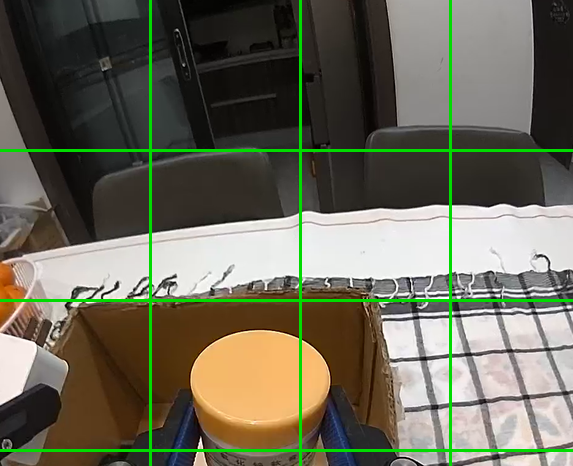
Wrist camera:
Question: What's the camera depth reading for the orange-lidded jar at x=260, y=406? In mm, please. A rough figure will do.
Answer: 89

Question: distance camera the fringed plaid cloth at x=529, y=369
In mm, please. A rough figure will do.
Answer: 320

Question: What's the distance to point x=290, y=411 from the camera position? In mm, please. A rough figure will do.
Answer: 89

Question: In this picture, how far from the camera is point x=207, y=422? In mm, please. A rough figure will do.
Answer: 88

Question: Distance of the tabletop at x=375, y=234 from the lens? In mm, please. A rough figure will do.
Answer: 562

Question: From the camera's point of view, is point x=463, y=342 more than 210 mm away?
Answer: yes

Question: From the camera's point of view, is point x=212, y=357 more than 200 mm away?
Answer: no

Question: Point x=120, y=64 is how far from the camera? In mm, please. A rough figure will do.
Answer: 1340

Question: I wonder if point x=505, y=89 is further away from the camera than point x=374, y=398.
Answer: yes

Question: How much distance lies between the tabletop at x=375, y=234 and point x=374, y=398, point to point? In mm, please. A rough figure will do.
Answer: 359

